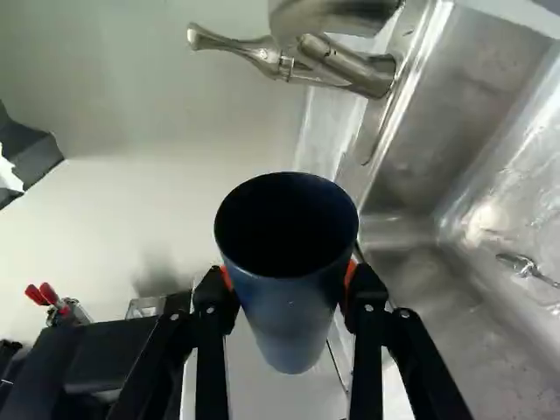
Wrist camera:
how far between the spoon at <523, 266> and the spot at pixel <422, 90>
Measure in centimetres.
31.1 cm
whats closer to the camera the spot at pixel <96, 297> or the spot at pixel <227, 80>
The spot at pixel <227, 80>
depth from camera for the spoon at <523, 266>
Measure in centimetres.
31.3 cm
ok so the spot at pixel <112, 151> and the spot at pixel <222, 288>, which one is further away from the camera in this shot
The spot at pixel <112, 151>
